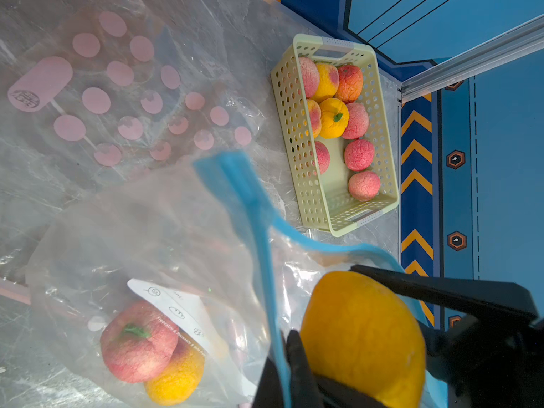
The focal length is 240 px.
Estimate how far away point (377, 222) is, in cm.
59.5
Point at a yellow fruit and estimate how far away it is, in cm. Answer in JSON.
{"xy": [360, 333], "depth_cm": 9.4}
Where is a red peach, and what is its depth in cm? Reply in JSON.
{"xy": [351, 80], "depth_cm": 45.8}
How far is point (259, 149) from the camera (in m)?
0.405
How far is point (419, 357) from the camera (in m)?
0.099
